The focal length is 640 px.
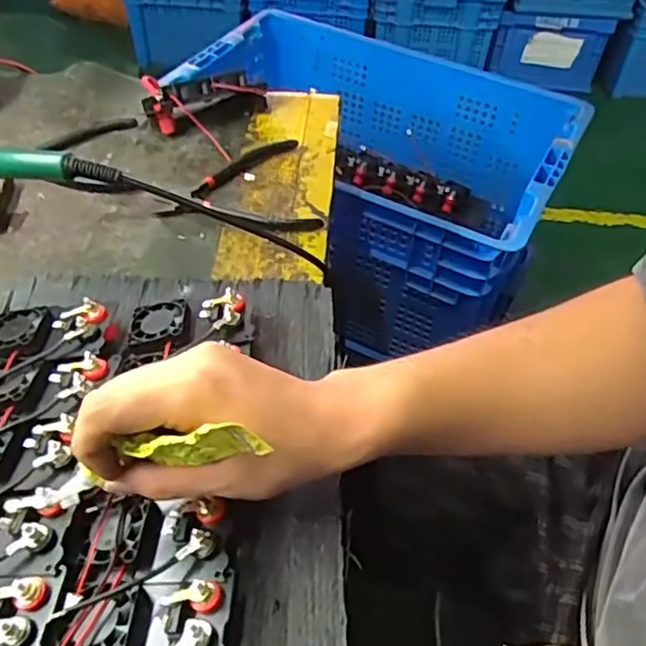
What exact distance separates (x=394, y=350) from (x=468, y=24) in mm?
1361

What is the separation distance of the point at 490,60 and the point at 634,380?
1.919 metres

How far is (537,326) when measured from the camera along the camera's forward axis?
369 mm

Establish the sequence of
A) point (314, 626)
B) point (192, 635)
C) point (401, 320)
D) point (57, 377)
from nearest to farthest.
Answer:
point (192, 635), point (314, 626), point (57, 377), point (401, 320)

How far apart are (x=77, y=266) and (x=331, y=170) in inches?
9.93

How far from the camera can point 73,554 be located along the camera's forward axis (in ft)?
1.130

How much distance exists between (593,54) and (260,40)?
1377mm

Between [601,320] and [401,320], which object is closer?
[601,320]

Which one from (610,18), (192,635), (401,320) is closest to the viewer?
(192,635)

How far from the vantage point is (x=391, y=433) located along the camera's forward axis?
1.092 ft

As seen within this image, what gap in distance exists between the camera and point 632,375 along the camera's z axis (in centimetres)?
35.8

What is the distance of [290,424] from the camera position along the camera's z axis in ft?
1.026

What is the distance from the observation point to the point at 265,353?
0.462 m

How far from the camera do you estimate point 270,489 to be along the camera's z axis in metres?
0.320

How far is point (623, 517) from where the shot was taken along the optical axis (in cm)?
47.5

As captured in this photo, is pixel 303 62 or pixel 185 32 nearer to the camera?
pixel 303 62

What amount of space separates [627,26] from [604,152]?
0.396m

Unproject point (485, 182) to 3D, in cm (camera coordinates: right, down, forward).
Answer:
(28.6, -24.8, 113.0)

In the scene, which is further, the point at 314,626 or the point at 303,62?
the point at 303,62

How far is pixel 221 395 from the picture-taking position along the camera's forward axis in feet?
0.986

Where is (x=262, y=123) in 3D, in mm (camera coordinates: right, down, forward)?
(-63, -206, 664)

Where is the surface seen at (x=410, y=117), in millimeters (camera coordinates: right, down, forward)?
(152, -357, 1119)

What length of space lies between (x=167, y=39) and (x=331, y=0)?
1.752 feet
